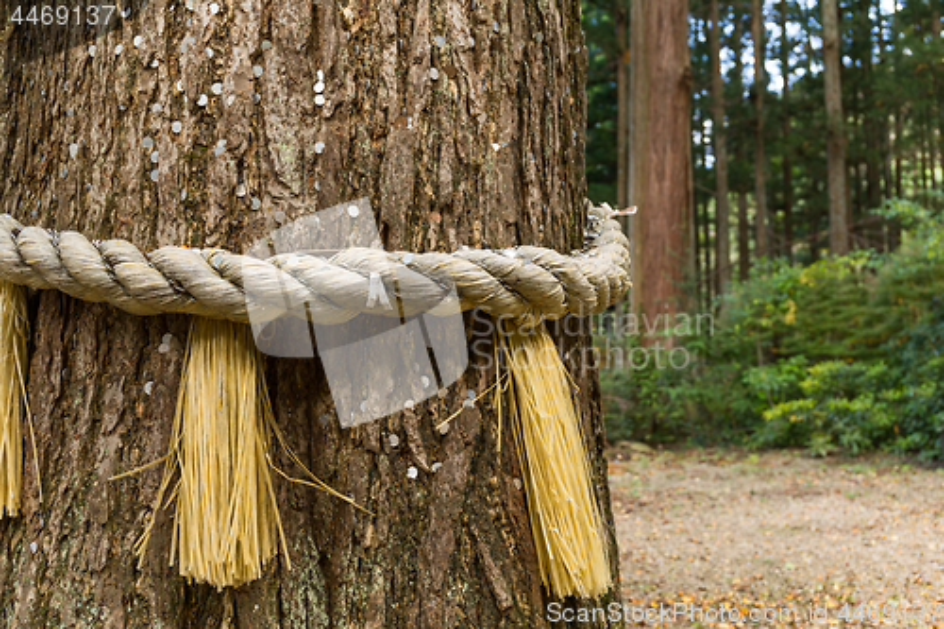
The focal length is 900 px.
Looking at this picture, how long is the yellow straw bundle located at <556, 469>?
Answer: 0.39 m.
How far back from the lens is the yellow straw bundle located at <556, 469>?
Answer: 1.28 m.
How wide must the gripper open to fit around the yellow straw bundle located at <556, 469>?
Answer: 0.09 m.
